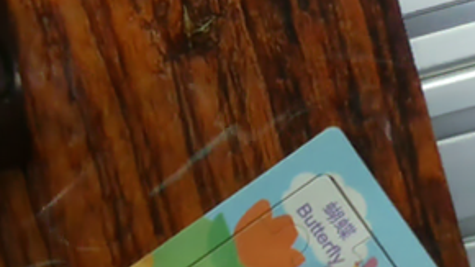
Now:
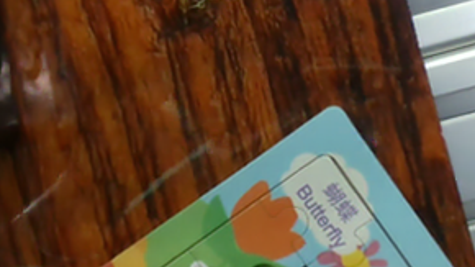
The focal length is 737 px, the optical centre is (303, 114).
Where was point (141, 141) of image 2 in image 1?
[148, 160]
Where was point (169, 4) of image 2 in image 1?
[174, 28]
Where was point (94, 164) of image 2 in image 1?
[102, 182]
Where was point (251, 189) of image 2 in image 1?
[253, 207]
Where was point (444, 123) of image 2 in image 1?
[446, 142]
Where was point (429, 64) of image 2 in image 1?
[427, 86]
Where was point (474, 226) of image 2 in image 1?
[471, 243]
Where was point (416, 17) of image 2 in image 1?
[414, 40]
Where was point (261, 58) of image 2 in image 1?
[263, 80]
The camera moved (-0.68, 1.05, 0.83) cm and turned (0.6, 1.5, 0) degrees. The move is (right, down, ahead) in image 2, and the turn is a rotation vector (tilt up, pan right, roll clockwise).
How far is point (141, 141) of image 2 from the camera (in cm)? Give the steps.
In image 1: (148, 160)
Lens distortion: small
Corrected for the turn = (148, 160) rotated by (-0.6, -1.5, 0) degrees = (128, 168)
Shift in y = 168 - 141 = 27 px
Pixels from centre = 168 - 114 = 54 px
Depth = (focal length · move down - pixels from centre · move ahead) / shift = (737 · 1.05 - 54 · 0.83) / 27 = (773.85 - 44.82) / 27 = 729.03 / 27 = 27.0 cm
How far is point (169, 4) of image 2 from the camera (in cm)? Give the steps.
In image 1: (174, 28)
Lens distortion: small
Corrected for the turn = (174, 28) rotated by (-0.6, -1.5, 0) degrees = (154, 35)
Shift in y = 35 - 4 = 31 px
Pixels from centre = 35 - 114 = -79 px
Depth = (focal length · move down - pixels from centre · move ahead) / shift = (737 · 1.05 - (-79) · 0.83) / 31 = (773.85 - (-65.57)) / 31 = 839.42 / 31 = 27.1 cm
